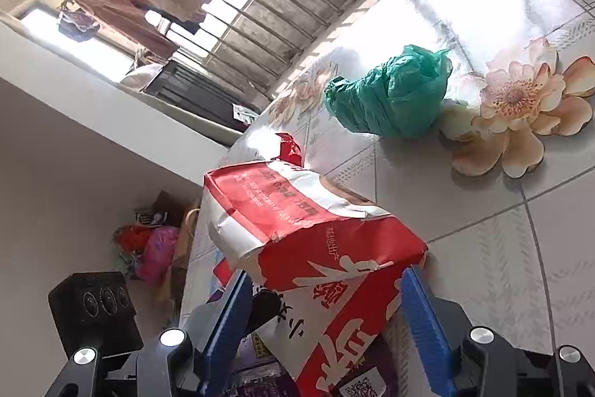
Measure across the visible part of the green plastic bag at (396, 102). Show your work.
Real size ~ 5.5 cm
Edges: (380, 65), (412, 138)
Size in the image = sqrt((412 - 380)**2 + (138 - 65)**2) = 80 px
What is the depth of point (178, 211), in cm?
143.6
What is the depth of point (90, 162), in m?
1.162
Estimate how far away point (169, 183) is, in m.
1.318
